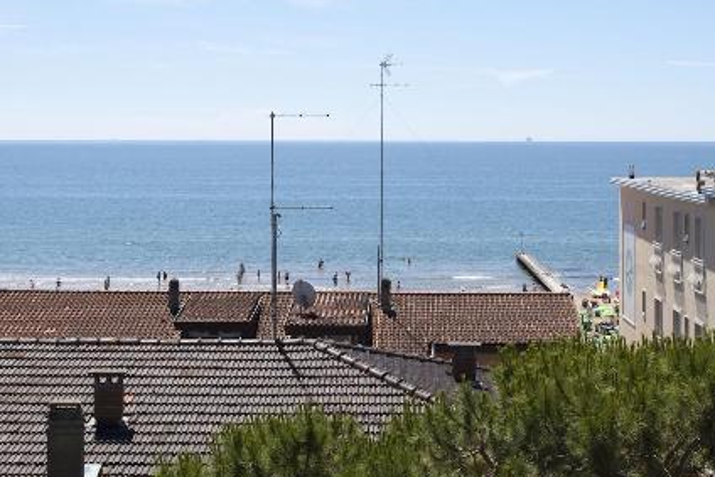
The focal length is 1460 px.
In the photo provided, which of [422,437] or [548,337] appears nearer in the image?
[422,437]

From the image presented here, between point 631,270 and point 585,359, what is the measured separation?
101 feet

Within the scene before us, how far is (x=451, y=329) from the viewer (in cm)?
4383

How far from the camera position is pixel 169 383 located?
20395mm

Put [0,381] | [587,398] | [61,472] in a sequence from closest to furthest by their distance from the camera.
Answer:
[587,398], [61,472], [0,381]

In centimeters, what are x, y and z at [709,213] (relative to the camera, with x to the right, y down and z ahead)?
(769, -56, 3194)

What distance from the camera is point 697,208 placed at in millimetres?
33387

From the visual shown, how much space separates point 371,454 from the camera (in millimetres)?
12561

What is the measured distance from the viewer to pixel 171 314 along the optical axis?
4405cm

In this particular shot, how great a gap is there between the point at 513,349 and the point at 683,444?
208cm

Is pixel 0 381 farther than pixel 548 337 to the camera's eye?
No

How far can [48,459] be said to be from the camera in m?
17.1

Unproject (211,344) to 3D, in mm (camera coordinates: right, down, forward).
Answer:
(-2205, 1602, 22128)

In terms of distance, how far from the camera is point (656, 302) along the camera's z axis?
38.6m

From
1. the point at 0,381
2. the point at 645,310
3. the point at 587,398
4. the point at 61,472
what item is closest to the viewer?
the point at 587,398

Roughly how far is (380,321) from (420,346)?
277cm

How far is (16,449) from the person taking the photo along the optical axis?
61.0 ft

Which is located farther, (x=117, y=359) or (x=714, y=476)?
(x=117, y=359)

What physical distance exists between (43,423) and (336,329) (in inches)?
873

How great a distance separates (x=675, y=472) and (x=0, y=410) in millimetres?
10540

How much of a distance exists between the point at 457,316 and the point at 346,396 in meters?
25.3

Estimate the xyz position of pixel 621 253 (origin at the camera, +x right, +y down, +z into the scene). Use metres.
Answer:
(8.22, 0.47, 45.49)

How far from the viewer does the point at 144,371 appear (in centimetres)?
2084
